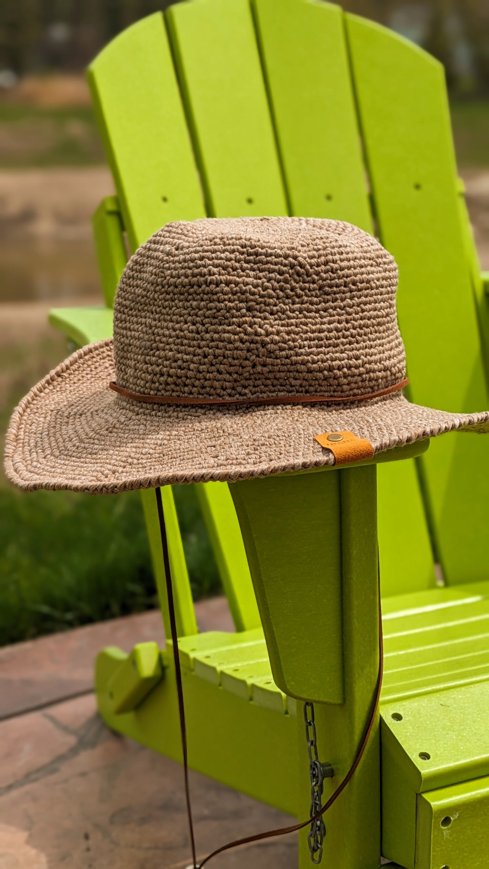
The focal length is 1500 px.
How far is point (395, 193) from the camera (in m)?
1.378
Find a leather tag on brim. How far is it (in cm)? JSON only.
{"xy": [346, 447], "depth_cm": 87.5}
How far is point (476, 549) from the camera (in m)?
1.367
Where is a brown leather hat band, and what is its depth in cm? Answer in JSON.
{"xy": [255, 401], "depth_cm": 92.8}
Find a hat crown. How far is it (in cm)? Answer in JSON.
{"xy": [258, 311], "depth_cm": 91.6}
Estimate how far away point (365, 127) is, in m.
1.378
